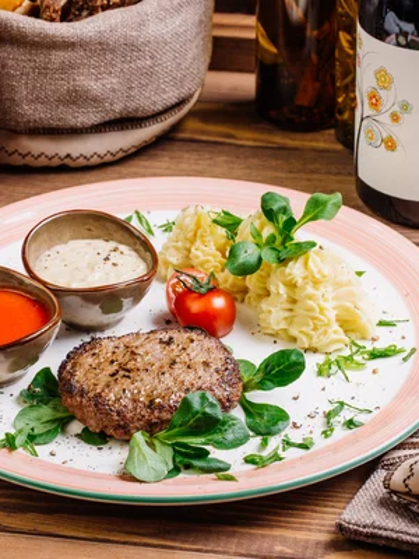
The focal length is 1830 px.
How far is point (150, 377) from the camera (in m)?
0.789
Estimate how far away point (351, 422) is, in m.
0.805
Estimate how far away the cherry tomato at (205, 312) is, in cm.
85.7
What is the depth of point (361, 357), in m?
0.841
